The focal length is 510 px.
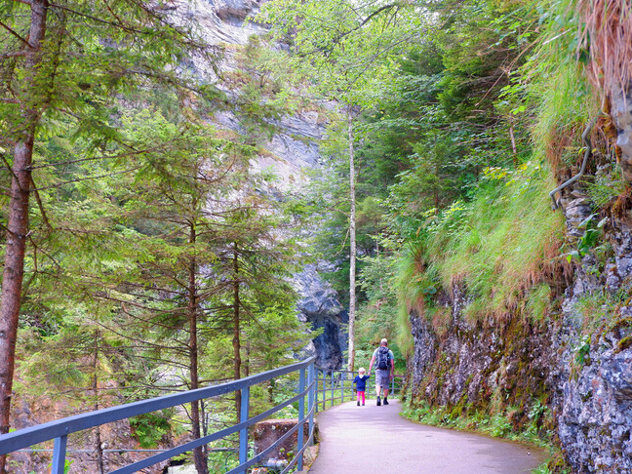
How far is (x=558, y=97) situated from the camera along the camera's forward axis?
4.54 meters

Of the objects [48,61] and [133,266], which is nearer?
[48,61]

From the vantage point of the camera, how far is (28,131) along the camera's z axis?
5230 mm

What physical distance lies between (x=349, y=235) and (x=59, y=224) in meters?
21.1

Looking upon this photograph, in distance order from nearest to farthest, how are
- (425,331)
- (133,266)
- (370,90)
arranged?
(133,266)
(425,331)
(370,90)

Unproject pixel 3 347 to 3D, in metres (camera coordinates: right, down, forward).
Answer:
(-3.49, 1.23, 5.75)

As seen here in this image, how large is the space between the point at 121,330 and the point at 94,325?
1.60 ft

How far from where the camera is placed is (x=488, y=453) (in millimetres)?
6507

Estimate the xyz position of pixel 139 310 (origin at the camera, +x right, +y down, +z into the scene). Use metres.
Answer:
(-3.81, 1.59, 11.08)

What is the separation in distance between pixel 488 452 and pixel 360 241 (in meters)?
24.7

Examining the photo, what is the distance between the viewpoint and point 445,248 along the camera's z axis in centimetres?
1195

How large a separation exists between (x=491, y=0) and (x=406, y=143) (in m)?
9.83

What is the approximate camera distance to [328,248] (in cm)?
3050

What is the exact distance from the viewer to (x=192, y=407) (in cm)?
836

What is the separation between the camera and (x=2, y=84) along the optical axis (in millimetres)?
6513

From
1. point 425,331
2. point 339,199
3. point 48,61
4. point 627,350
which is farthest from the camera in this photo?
point 339,199

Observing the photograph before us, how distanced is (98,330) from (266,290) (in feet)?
11.0

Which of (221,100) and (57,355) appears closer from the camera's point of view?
(221,100)

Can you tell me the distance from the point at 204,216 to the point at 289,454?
13.5ft

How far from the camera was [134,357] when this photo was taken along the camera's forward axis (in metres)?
13.1

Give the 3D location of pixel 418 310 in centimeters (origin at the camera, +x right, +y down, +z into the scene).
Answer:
(278, 198, 1364)

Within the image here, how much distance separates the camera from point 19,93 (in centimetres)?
532
